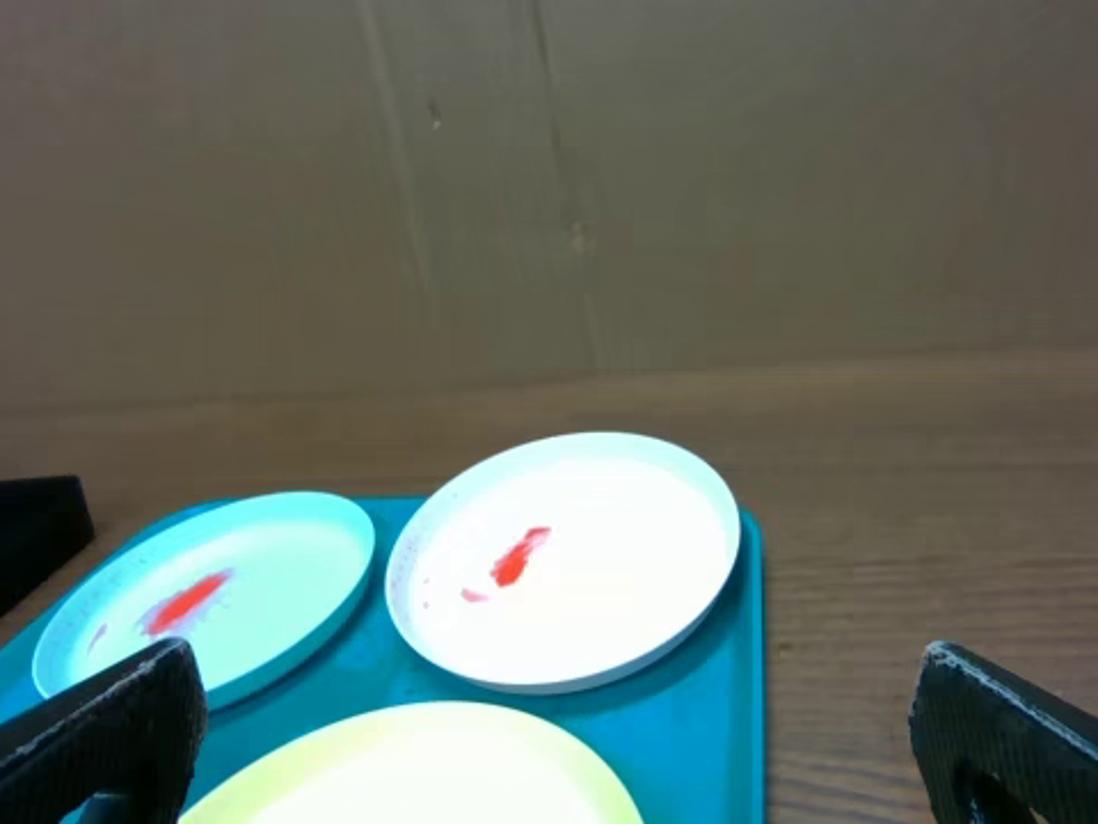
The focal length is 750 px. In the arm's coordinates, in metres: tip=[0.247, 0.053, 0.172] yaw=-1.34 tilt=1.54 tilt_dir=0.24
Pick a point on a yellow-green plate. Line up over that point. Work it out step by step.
Yellow-green plate: pixel (447, 758)
Where the gripper would land: below the image
Gap right in the image ~ -0.077 m
Gap up in the image ~ 0.135 m
Image right, in the arm's axes = (cos(yaw), sin(yaw)) = (cos(-1.34), sin(-1.34)) = (0.229, -0.973)
Image up, in the arm's axes = (-sin(yaw), cos(yaw)) = (0.973, 0.229)
Move = gap right * image right + gap up * image up = -0.077 * (0.229, -0.973) + 0.135 * (0.973, 0.229) = (0.114, 0.106) m
Goal = tip + move = (0.247, 0.053) + (0.114, 0.106) = (0.361, 0.159) m
Distance to move = sqrt(0.114**2 + 0.106**2) = 0.156 m
Lined up to begin with (within 0.02 m)? 0.156 >= 0.02, so no
